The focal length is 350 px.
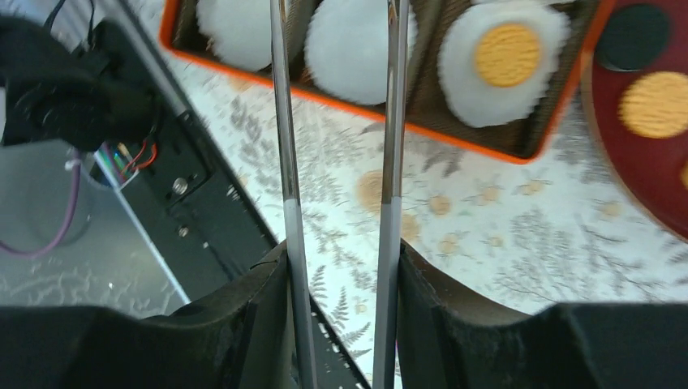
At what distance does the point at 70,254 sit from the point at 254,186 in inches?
10.35

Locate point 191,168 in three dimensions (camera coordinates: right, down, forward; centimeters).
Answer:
(-16.0, -3.1, 36.0)

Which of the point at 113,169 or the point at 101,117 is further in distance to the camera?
the point at 113,169

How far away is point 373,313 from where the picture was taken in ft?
1.127

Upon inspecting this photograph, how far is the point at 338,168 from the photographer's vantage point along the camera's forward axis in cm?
33.3

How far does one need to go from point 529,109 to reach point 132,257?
1.408 ft

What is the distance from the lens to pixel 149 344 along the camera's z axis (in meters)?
0.038

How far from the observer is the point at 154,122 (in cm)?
35.4

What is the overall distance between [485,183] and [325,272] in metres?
0.172

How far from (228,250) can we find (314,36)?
0.228 meters

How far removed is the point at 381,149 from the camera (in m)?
0.321

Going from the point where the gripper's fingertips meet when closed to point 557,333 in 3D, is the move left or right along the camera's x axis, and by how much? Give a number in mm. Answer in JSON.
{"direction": "right", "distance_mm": 20}

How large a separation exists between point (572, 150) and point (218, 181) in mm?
328

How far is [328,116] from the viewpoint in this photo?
32.8cm

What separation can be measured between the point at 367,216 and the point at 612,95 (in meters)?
0.221

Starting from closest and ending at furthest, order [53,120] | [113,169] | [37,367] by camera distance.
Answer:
1. [37,367]
2. [53,120]
3. [113,169]

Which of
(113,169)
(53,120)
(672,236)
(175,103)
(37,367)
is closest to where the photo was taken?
(37,367)

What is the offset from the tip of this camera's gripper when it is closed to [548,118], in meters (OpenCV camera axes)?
(0.141, -0.074, 0.093)

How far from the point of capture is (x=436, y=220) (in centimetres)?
31.8

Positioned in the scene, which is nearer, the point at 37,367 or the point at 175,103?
the point at 37,367

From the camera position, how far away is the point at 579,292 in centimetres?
29.8

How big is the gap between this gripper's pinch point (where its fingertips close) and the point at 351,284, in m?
0.206

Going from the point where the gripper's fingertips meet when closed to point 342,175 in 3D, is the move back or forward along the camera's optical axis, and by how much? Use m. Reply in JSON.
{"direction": "forward", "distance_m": 0.183}

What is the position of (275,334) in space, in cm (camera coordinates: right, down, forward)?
(-1.8, 3.3, 8.6)

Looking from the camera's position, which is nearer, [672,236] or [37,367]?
[37,367]

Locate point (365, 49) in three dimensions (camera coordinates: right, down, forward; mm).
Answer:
(16, -129, 303)

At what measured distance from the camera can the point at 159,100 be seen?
0.361 m
